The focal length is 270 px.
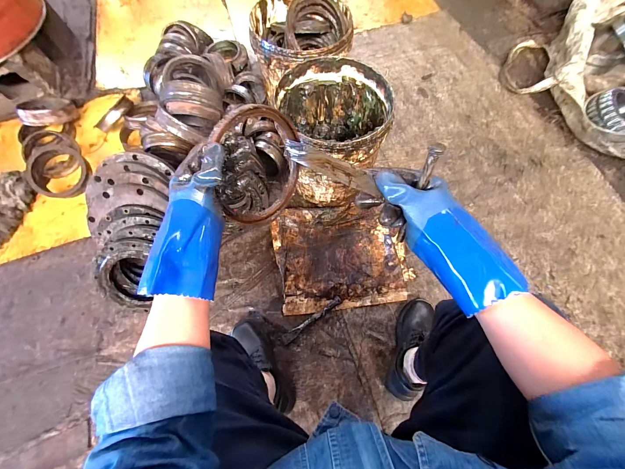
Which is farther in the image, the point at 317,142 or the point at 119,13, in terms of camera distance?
the point at 119,13

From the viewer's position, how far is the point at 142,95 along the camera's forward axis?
1049mm

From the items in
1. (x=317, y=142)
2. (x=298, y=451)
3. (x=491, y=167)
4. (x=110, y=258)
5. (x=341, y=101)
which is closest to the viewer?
(x=298, y=451)

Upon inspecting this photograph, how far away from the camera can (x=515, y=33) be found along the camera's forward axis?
1.08m

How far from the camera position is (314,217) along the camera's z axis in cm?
85.9

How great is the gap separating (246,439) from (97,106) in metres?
1.26

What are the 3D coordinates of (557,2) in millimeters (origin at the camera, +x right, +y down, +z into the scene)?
(1051, -993, 1136)

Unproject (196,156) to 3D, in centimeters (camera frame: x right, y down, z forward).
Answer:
(-15.2, -10.2, 34.8)

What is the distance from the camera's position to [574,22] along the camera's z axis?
0.94 meters

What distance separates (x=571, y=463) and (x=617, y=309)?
2.473ft

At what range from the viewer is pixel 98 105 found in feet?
3.37

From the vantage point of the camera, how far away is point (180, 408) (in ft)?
0.85

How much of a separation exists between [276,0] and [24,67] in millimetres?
871

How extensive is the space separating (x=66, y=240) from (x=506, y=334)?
3.830 feet

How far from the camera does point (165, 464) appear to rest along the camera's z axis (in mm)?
229

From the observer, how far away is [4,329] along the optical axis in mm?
802

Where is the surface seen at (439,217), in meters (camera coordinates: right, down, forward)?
(0.154, -0.021, 0.322)

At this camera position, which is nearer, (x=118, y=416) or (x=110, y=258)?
(x=118, y=416)

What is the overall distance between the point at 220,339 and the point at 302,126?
2.200ft

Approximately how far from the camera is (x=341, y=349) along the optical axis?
2.414ft

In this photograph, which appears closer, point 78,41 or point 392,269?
point 392,269

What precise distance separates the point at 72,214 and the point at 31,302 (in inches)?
11.64

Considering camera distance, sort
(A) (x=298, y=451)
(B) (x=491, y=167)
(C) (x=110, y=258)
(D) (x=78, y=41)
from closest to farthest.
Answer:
(A) (x=298, y=451) < (C) (x=110, y=258) < (B) (x=491, y=167) < (D) (x=78, y=41)
